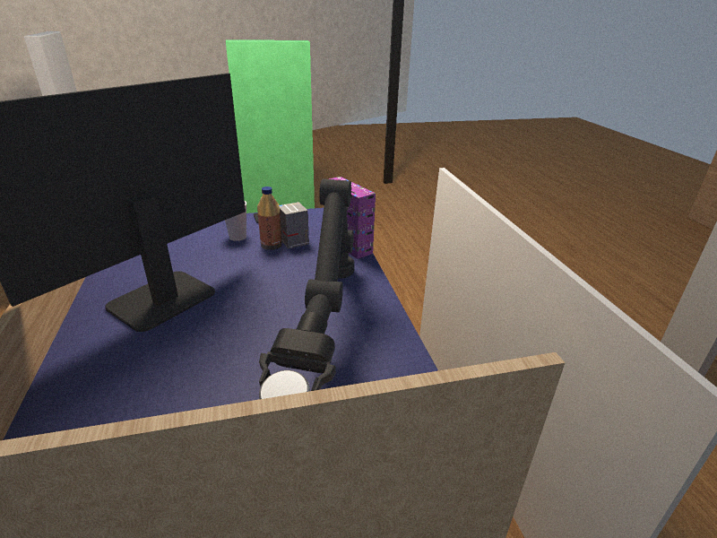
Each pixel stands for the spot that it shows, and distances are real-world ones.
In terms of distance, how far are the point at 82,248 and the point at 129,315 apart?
0.206 m

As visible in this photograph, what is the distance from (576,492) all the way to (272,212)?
3.570 feet

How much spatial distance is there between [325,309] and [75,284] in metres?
0.711

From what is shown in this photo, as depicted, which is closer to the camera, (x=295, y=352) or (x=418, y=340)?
(x=295, y=352)

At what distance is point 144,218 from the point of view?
1.005 meters

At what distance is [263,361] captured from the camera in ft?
2.668

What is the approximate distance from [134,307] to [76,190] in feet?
1.063

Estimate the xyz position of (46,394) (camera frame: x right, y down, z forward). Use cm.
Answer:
(-59.9, 24.1, 87.3)

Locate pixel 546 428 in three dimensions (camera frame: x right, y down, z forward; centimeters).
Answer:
(50.3, 42.6, 121.9)

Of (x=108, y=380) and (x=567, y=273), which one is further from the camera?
(x=567, y=273)

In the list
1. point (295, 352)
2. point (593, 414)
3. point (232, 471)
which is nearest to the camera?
point (232, 471)

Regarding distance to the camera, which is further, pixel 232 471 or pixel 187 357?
pixel 187 357

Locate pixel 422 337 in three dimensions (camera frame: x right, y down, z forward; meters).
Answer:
(0.296, 0.317, 2.102)

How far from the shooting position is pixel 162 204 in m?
1.060

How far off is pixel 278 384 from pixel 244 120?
2323mm

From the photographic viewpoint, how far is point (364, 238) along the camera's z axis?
1336 millimetres

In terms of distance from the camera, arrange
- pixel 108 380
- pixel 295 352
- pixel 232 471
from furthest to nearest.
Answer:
pixel 108 380 → pixel 295 352 → pixel 232 471

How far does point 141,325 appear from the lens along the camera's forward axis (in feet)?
3.435

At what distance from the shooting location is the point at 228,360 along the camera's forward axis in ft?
3.169

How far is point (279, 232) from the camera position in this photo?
1.382m

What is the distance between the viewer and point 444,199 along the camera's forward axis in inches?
67.11

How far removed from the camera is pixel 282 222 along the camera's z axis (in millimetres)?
1387

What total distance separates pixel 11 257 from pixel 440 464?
0.836 m
